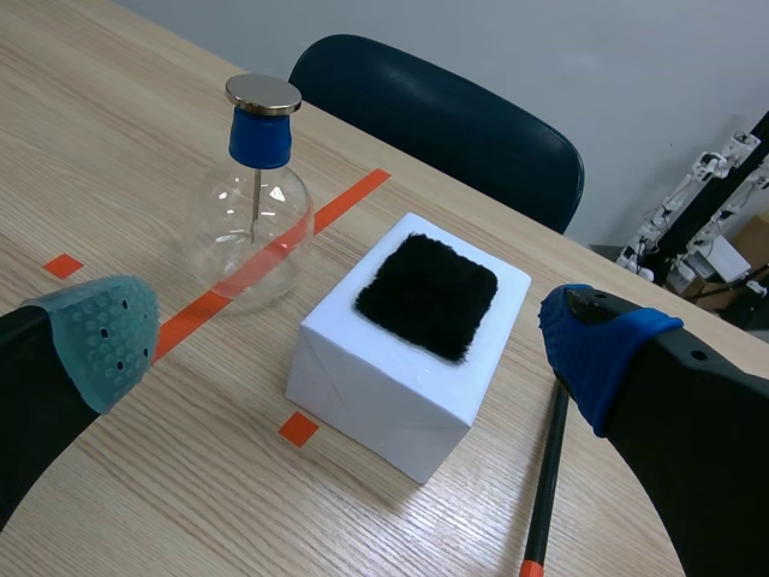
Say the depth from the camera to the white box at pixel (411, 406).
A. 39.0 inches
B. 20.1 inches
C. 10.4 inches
C
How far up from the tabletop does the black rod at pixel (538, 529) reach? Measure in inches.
1.1 inches.
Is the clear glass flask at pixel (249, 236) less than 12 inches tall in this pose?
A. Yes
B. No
A
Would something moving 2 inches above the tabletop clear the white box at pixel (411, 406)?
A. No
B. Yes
A
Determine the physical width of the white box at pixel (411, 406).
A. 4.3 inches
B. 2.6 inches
A
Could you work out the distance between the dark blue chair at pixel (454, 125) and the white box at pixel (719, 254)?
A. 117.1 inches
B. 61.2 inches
B
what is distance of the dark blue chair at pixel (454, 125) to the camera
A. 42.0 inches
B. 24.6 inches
B
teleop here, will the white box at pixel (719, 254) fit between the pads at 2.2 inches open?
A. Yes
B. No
B
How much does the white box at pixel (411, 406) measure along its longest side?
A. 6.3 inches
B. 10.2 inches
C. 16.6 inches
A
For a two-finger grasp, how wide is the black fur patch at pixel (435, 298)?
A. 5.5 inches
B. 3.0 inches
B
